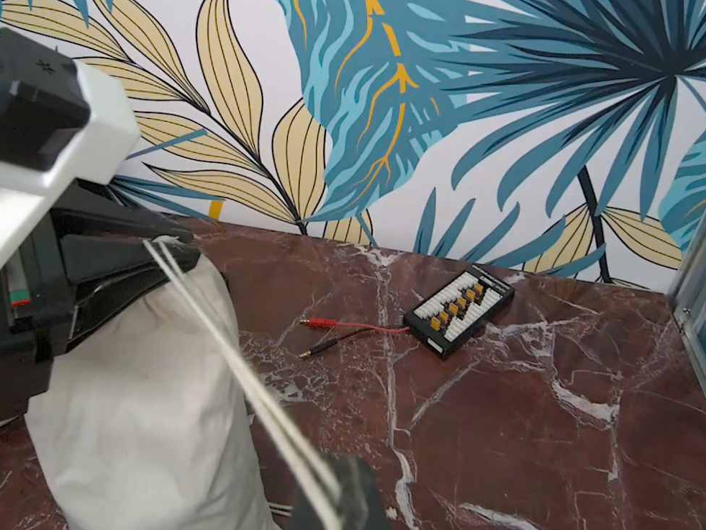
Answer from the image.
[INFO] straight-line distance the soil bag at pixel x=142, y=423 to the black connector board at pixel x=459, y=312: 41.5 cm
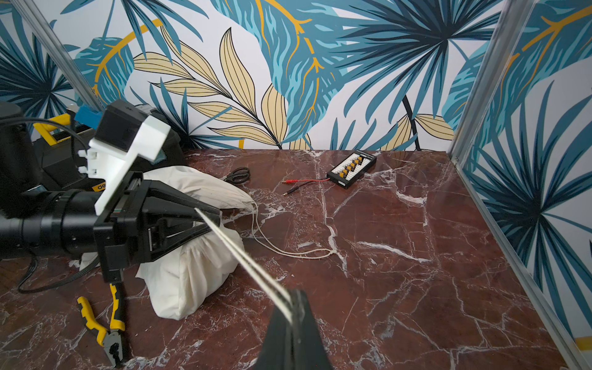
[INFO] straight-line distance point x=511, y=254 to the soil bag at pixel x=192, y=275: 60.9 cm
